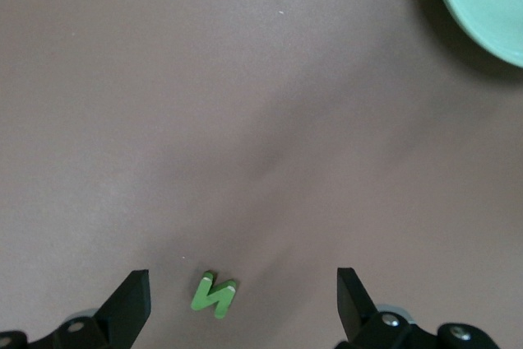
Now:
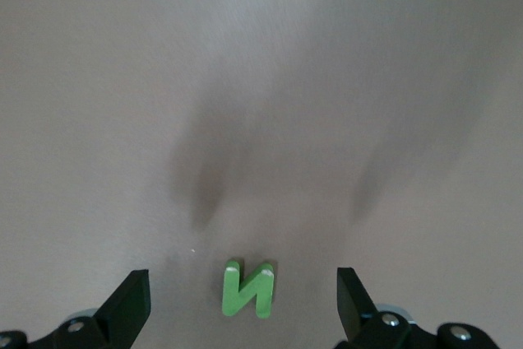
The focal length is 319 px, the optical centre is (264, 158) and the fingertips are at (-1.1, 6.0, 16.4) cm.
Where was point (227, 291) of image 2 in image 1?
[198, 293]
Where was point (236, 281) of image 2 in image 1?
[207, 288]
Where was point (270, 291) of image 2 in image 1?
[228, 301]
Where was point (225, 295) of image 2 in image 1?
[196, 296]
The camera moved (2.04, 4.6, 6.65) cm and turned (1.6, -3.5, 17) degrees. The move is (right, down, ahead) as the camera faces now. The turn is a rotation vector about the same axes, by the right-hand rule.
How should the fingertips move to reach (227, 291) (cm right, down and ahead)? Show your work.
Match in image 1: (198, 293)
Lens distortion: small
Without the rotation = (198, 293) rotated by (-1.6, 3.5, -17) degrees = (261, 313)
Parallax in x = 261 − 227 = 34 px
Pixels from centre = 261 − 264 = -3 px
Depth = (focal length × move right − pixels from centre × move ahead) / parallax = (319 × 2.04 − (-3) × 6.65) / 34 = (650.76 − (-19.95)) / 34 = 670.71 / 34 = 19.7 cm
Right of the camera = (x − centre x) × depth / focal length = (227 − 264) × 19.7 / 319 = -2.3 cm
Down from the camera = (y − centre y) × depth / focal length = (291 − 158) × 19.7 / 319 = 8.2 cm
Offset = (right, down, depth) − fingertips = (-2.3, 8.2, 19.7) − (-1.1, 6.0, 16.4) = (-1.2, 2.2, 3.3) cm
Between the fingers? no
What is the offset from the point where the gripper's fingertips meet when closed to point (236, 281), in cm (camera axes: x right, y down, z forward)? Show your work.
Match in image 1: (207, 288)
Lens distortion: small
Without the rotation = (207, 288) rotated by (-1.6, 3.5, -17) degrees = (268, 306)
Parallax in x = 268 − 236 = 32 px
Pixels from centre = 268 − 264 = 4 px
Depth = (focal length × move right − pixels from centre × move ahead) / parallax = (319 × 2.04 − 4 × 6.65) / 32 = (650.76 − 26.6) / 32 = 624.16 / 32 = 19.5 cm
Right of the camera = (x − centre x) × depth / focal length = (236 − 264) × 19.5 / 319 = -1.7 cm
Down from the camera = (y − centre y) × depth / focal length = (281 − 158) × 19.5 / 319 = 7.5 cm
Offset = (right, down, depth) − fingertips = (-1.7, 7.5, 19.5) − (-1.1, 6.0, 16.4) = (-0.6, 1.5, 3.1) cm
Between the fingers? no
